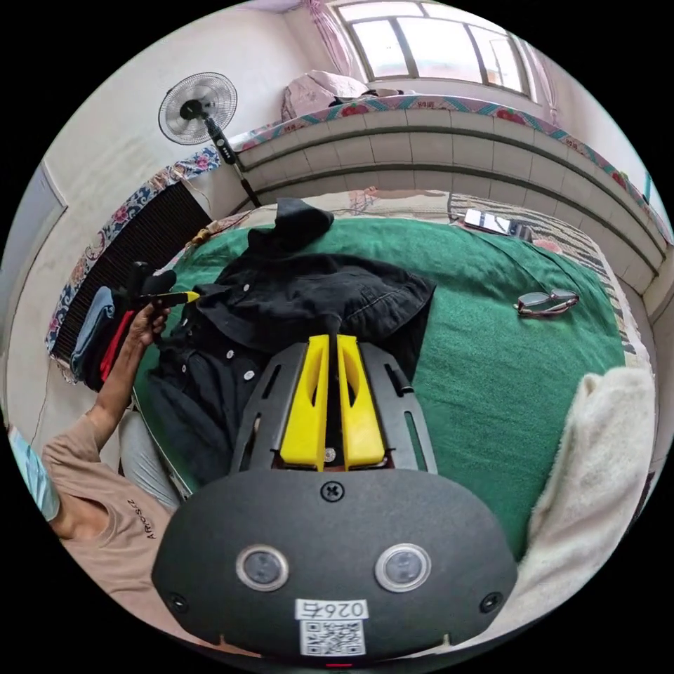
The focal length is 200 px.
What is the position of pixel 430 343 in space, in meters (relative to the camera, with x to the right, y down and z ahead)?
(0.123, 0.004, 0.248)

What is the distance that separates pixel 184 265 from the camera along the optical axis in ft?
2.32

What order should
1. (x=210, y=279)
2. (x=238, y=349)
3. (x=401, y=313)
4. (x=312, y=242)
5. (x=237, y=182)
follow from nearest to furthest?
(x=401, y=313), (x=238, y=349), (x=312, y=242), (x=210, y=279), (x=237, y=182)

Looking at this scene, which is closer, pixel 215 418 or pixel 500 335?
pixel 500 335

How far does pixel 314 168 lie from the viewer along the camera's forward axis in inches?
36.64

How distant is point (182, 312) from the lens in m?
0.45

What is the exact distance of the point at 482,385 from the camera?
20.3 cm

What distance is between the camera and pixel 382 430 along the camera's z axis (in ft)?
0.22

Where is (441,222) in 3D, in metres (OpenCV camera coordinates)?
(0.230, -0.261, 0.356)

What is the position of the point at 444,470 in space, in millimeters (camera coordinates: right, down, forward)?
(121, 146, 176)

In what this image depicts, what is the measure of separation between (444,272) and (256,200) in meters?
1.29

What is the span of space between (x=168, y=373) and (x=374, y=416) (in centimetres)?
51.1

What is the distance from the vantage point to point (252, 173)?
1033 mm

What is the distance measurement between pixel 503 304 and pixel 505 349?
0.275ft

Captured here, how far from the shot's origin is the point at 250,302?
13.85 inches

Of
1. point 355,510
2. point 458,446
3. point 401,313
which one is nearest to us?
point 355,510

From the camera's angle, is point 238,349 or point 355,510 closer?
point 355,510

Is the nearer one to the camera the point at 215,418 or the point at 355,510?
the point at 355,510

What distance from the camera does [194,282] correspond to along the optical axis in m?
0.57

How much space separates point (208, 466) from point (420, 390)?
0.34 m

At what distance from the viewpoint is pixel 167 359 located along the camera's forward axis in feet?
1.26

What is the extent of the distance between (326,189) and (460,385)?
1329mm

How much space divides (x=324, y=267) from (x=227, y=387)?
277 millimetres
